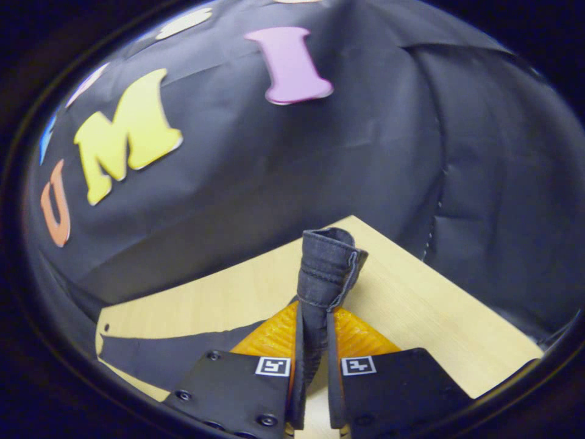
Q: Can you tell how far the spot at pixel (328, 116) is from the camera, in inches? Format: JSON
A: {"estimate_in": 16.6}
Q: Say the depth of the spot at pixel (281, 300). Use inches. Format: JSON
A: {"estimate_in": 12.9}
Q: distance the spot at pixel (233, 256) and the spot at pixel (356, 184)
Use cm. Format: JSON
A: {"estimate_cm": 41.8}
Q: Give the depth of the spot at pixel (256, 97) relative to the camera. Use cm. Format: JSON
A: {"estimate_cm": 34.2}
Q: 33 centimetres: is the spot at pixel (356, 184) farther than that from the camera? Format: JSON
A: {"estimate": true}
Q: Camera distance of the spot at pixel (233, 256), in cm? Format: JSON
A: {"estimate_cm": 52.1}
